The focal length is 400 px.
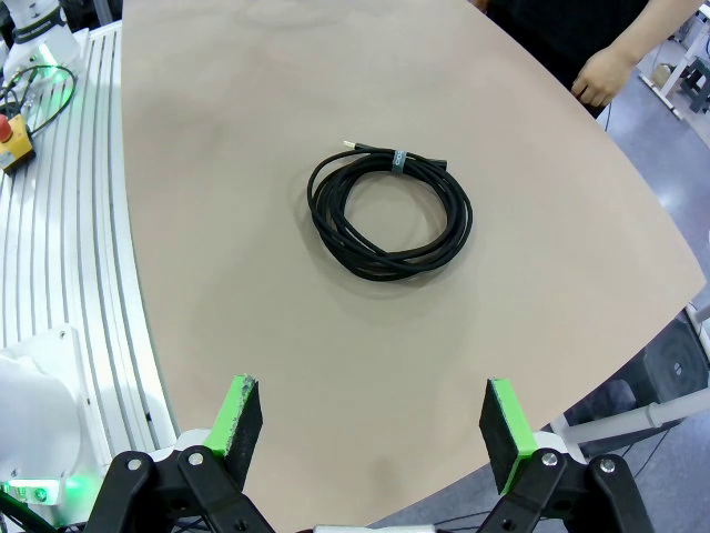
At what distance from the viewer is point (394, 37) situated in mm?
504

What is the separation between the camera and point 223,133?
15.31 inches

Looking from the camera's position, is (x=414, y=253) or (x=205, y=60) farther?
(x=205, y=60)

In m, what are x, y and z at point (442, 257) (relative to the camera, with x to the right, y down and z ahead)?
(0.071, -0.015, 0.327)

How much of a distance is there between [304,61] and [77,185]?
0.405 metres

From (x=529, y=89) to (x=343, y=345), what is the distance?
440 mm

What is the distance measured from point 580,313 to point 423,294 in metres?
0.157

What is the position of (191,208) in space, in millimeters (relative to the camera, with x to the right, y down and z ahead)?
(-152, -62, 345)

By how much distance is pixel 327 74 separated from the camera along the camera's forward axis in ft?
1.465

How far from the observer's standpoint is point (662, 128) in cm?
204.5

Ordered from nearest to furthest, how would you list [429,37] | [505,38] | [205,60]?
[205,60], [429,37], [505,38]

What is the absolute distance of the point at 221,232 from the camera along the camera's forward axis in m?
0.337

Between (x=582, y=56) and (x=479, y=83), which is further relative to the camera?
(x=582, y=56)

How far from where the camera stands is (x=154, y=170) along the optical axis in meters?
0.362

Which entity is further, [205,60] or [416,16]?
[416,16]

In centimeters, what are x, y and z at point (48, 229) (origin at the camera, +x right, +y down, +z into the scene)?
(-47.1, -7.0, 48.1)

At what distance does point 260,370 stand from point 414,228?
182 millimetres

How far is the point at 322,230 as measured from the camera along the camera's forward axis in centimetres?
32.9

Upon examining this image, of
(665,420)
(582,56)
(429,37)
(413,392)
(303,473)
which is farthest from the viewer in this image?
(665,420)

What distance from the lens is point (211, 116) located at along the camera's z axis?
0.401 metres

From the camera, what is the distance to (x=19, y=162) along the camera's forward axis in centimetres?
52.0

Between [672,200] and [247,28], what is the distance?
230.7 cm

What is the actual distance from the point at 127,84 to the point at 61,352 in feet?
1.153
